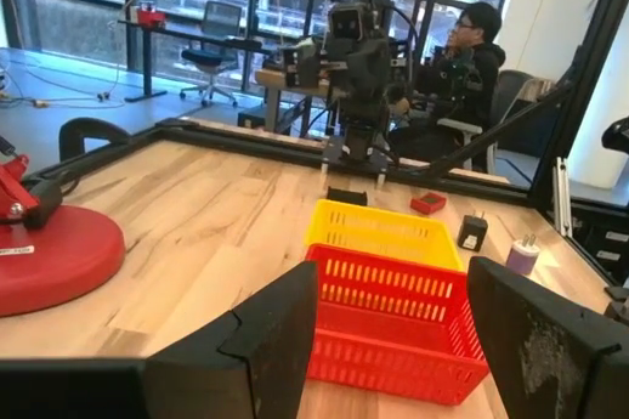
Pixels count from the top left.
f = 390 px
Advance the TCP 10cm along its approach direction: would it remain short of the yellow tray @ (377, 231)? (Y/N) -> Y
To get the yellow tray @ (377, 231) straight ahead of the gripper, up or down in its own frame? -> down
